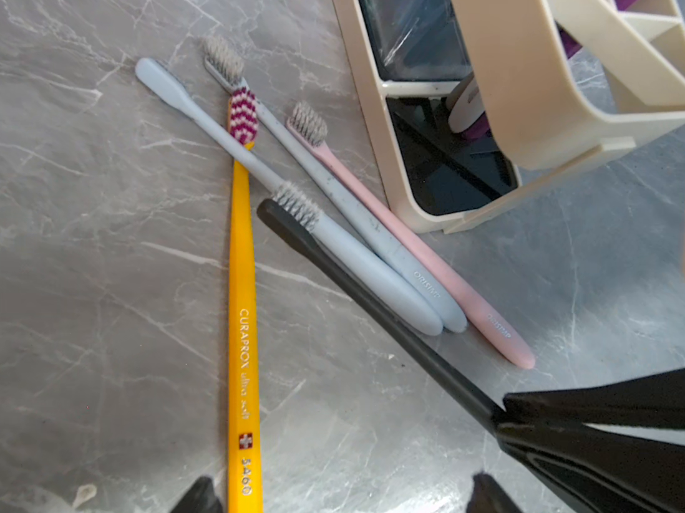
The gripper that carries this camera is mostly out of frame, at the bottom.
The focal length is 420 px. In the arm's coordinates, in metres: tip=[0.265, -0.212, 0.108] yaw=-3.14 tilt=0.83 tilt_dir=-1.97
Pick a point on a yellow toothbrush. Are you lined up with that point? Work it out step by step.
Yellow toothbrush: at (245, 495)
Where the gripper would land, going straight down: (264, 448)
Error right in the picture ~ -0.007 m
Error up in the picture ~ -0.015 m
Picture right, in the arm's axes = (cos(yaw), sin(yaw)) = (cos(-3.14), sin(-3.14)) = (-1.000, -0.002)
Picture up, in the arm's axes = (-sin(yaw), cos(yaw)) = (0.002, -1.000)
Move = error right * picture right + error up * picture up = -0.007 * (-1.000, -0.002) + (-0.015) * (0.002, -1.000) = (0.007, 0.015) m
Target = tip + move = (0.265, -0.212) + (0.007, 0.015) = (0.272, -0.197) m
Distance to move = sqrt(0.007**2 + 0.015**2) = 0.017 m
Lined up (within 0.02 m)? 0.017 < 0.02, so yes
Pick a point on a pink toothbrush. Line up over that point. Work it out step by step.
Pink toothbrush: at (307, 126)
Where the gripper would land, going straight down: (264, 448)
Error right in the picture ~ 0.012 m
Error up in the picture ~ 0.139 m
Picture right, in the arm's axes = (cos(yaw), sin(yaw)) = (cos(-3.14), sin(-3.14)) = (-1.000, -0.002)
Picture up, in the arm's axes = (-sin(yaw), cos(yaw)) = (0.002, -1.000)
Move = error right * picture right + error up * picture up = 0.012 * (-1.000, -0.002) + 0.139 * (0.002, -1.000) = (-0.012, -0.139) m
Target = tip + move = (0.265, -0.212) + (-0.012, -0.139) = (0.253, -0.351) m
Distance to move = sqrt((-0.012)**2 + (-0.139)**2) = 0.140 m
Lined up to begin with (within 0.02 m)? 0.140 >= 0.02, so no
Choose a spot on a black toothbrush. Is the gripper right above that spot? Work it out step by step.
Black toothbrush: at (470, 396)
Where the gripper would land, going straight down: (264, 448)
Error right in the picture ~ 0.070 m
Error up in the picture ~ 0.020 m
Picture right, in the arm's axes = (cos(yaw), sin(yaw)) = (cos(-3.14), sin(-3.14)) = (-1.000, -0.002)
Picture up, in the arm's axes = (-sin(yaw), cos(yaw)) = (0.002, -1.000)
Move = error right * picture right + error up * picture up = 0.070 * (-1.000, -0.002) + 0.020 * (0.002, -1.000) = (-0.070, -0.020) m
Target = tip + move = (0.265, -0.212) + (-0.070, -0.020) = (0.195, -0.232) m
Distance to move = sqrt((-0.070)**2 + (-0.020)**2) = 0.073 m
Lined up (within 0.02 m)? 0.073 >= 0.02, so no
